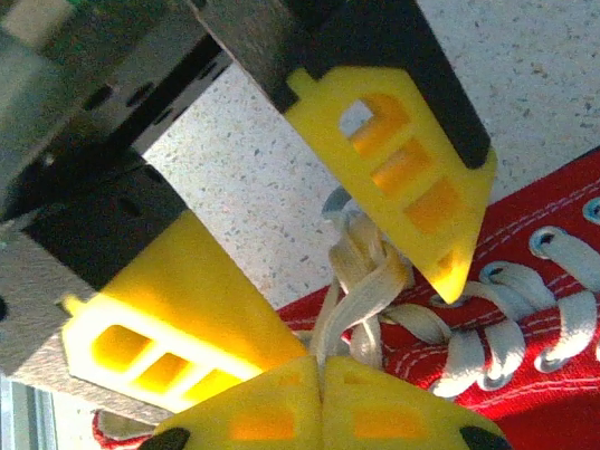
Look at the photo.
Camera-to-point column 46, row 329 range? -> From the look of it, point column 46, row 329 is 8.2 cm from the camera.
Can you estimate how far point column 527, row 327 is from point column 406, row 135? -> The vector from point column 406, row 135 to point column 527, row 327 has a length of 5.8 cm.
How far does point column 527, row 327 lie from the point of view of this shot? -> The range from the camera to point column 527, row 327 is 10.0 cm.
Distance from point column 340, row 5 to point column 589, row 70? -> As the crow flies, point column 589, row 70 to point column 340, row 5 is 14.6 cm.
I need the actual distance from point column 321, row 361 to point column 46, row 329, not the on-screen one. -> The Euclidean distance from point column 321, row 361 to point column 46, row 329 measures 5.2 cm.
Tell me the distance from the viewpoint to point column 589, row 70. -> Looking through the camera, point column 589, row 70 is about 16.2 cm away.
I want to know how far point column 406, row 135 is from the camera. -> The distance between the lens and point column 406, row 135 is 7.5 cm.
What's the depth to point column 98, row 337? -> The distance between the lens and point column 98, row 337 is 8.9 cm.
